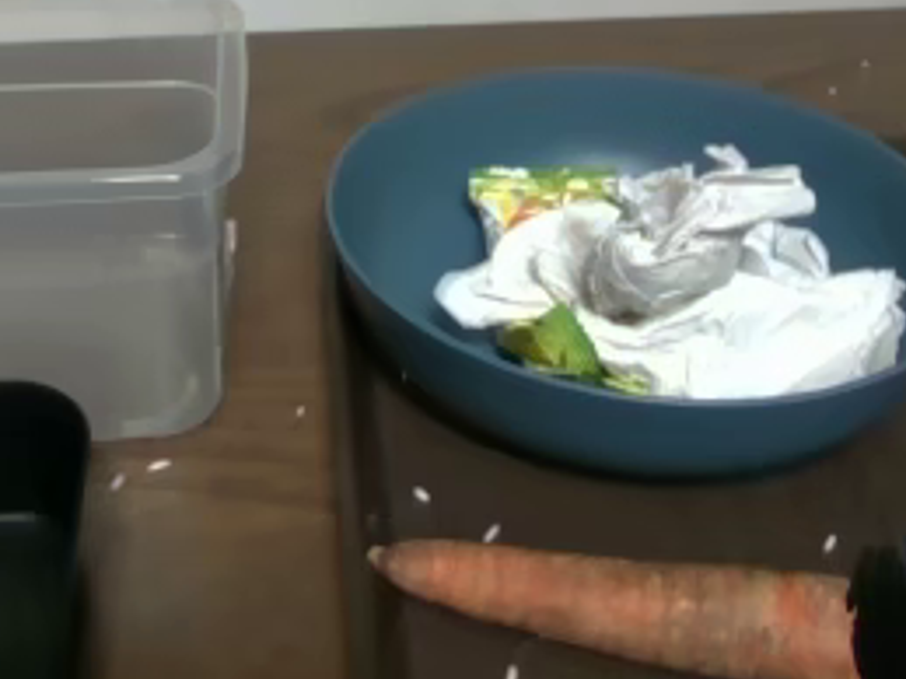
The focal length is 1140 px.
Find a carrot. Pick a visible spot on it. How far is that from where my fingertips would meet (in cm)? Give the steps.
Where the fingertips would meet: pixel (311, 596), depth ≈ 9.5 cm
Carrot: pixel (631, 607), depth ≈ 26.7 cm
Ahead = object depth - fingertip depth = 26.7 - 9.5 = 17.2 cm
Right of the fingertips ≈ 7.4 cm
Down from the fingertips ≈ 6.3 cm
Straight-line distance = √(ahead² + right² + down²) = √(17.2² + 7.4² + 6.3²) = 19.8 cm
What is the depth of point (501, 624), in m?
0.284
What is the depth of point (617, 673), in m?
0.272
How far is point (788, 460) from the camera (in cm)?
31.3
